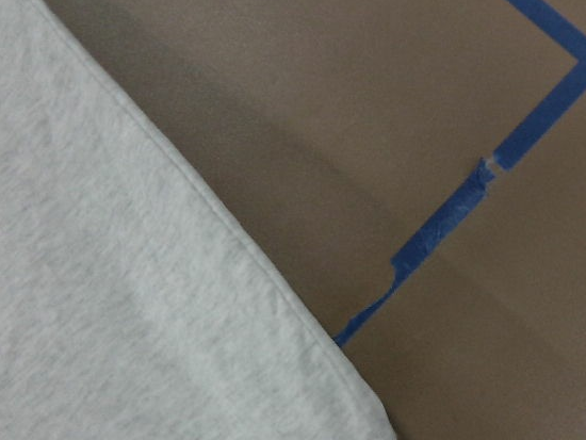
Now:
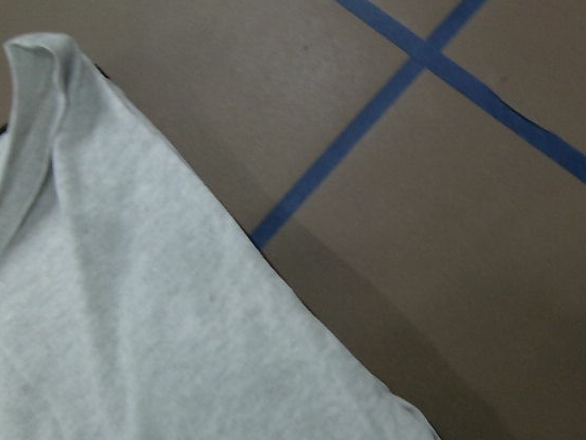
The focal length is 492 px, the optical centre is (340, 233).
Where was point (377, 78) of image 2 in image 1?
out of view
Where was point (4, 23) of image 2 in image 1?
out of view
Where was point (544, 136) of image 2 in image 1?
out of view
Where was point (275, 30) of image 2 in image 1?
out of view
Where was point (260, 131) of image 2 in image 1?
out of view
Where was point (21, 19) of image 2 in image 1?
out of view
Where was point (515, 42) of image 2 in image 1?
out of view
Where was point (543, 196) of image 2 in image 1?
out of view
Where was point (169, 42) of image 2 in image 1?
out of view
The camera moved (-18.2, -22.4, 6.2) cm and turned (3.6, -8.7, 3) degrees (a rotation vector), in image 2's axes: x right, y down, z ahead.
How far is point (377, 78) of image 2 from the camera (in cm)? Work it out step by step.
In image 1: out of view, so can't triangulate
Depth by eye ≈ 23.2 cm
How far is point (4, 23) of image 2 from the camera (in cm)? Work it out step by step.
In image 1: out of view, so can't triangulate
Depth by eye ≈ 28.9 cm
